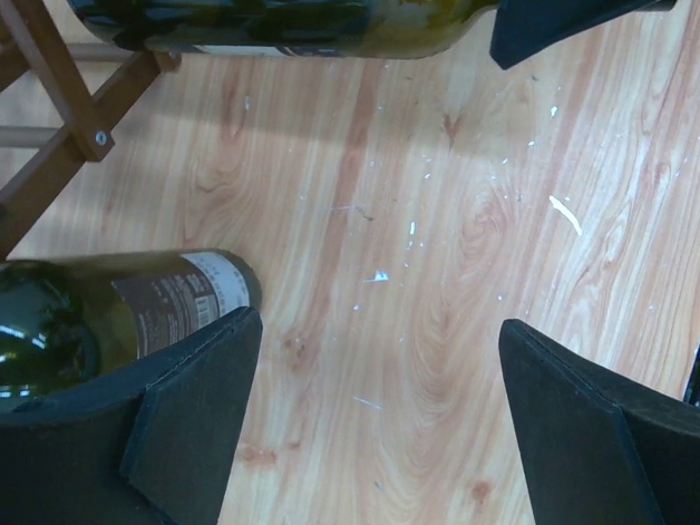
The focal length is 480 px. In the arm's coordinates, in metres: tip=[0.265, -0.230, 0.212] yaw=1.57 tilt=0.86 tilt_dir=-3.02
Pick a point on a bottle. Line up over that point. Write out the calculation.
Bottle: at (19, 330)
Going straight down, the gripper lands at: (420, 282)
Error right in the image ≈ -0.124 m
Error up in the image ≈ -0.007 m
Image right, in the arm's axes = (cos(yaw), sin(yaw)) = (cos(1.57), sin(1.57)) = (0.001, 1.000)
Image up, in the arm's axes = (-sin(yaw), cos(yaw)) = (-1.000, 0.001)
Move = error right × image right + error up × image up = -0.124 × (0.001, 1.000) + (-0.007) × (-1.000, 0.001) = (0.007, -0.124) m
Goal = tip + move = (0.265, -0.230) + (0.007, -0.124) = (0.272, -0.354) m
Length of the move = √(0.007² + (-0.124)²) = 0.124 m
Lined up to begin with (within 0.02 m)? 0.124 ≥ 0.02, so no
